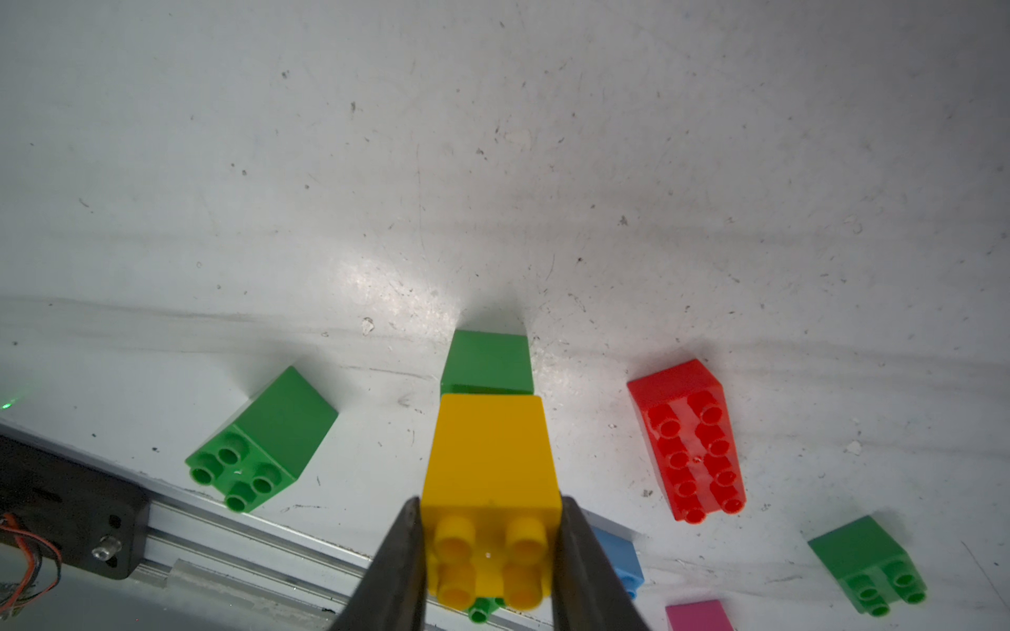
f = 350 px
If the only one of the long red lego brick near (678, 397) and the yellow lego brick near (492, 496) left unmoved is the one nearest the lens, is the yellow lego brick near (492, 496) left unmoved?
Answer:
yes
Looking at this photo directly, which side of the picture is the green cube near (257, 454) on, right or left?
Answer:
left
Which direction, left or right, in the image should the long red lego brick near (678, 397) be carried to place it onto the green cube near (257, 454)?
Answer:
left
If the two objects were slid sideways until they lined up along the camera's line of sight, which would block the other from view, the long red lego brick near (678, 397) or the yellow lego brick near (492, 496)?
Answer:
the yellow lego brick
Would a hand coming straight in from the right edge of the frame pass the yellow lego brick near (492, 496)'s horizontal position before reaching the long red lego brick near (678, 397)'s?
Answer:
no
